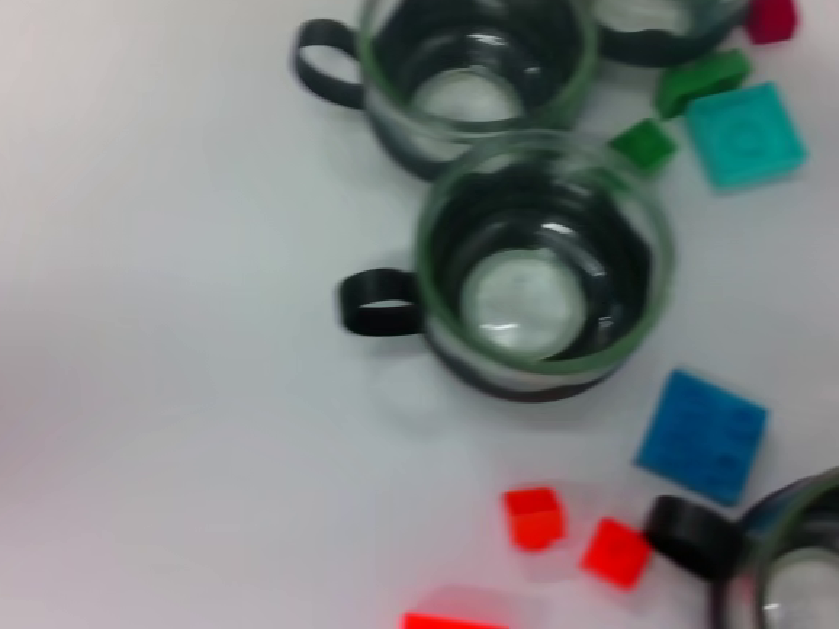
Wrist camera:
### How far does the camera sit from the blue block? [centimetres] Roughly is fine. Digits only.
27

### Could you tell me the width of the teacup? [centimetres] Roughly is fine. Digits only.
7

### How far apart are the teacup located at (540, 266) and the blue block located at (700, 433) in real space, point to point? [centimetres] Roughly is fine. Digits only.
7

### How far is the teacup from me, looking through this camera? [centimetres] Roughly is fine. Digits only.
30

